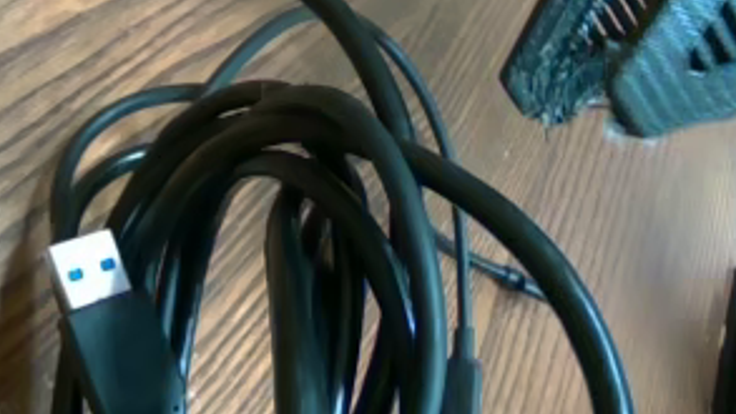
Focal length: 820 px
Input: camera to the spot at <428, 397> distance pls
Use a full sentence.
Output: The distance between the camera and the spot at <428, 397> comes out to 9.8 cm.
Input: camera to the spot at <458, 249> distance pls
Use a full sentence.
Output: The distance between the camera and the spot at <458, 249> comes out to 29.6 cm.
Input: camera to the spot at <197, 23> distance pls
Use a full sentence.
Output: The distance between the camera and the spot at <197, 23> comes out to 22.2 cm.
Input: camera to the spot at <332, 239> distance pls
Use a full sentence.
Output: The distance between the camera and the spot at <332, 239> comes out to 10.5 cm.
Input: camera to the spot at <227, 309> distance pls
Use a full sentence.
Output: The distance between the camera and the spot at <227, 309> comes out to 20.7 cm.
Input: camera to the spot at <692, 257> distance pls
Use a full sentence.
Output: The distance between the camera and the spot at <692, 257> comes out to 50.8 cm.
